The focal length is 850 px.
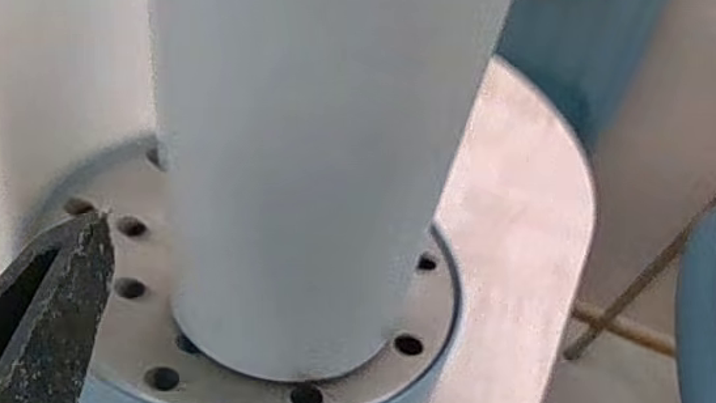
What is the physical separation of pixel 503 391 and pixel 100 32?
0.617 feet

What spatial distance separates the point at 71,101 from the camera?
23.8cm

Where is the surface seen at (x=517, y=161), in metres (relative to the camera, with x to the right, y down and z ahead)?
(0.083, -0.020, 0.449)

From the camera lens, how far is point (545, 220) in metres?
0.411

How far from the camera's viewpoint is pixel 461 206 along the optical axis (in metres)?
0.409

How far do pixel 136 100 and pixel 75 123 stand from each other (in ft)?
0.085

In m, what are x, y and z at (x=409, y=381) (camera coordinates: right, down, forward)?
(0.014, 0.049, 0.231)

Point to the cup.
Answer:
[320,97]

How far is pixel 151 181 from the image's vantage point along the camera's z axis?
10.49 inches

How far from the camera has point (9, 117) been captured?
0.728ft

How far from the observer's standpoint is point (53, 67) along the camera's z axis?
0.227 meters

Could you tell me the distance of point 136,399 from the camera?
0.210m

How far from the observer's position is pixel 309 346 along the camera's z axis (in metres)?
0.215
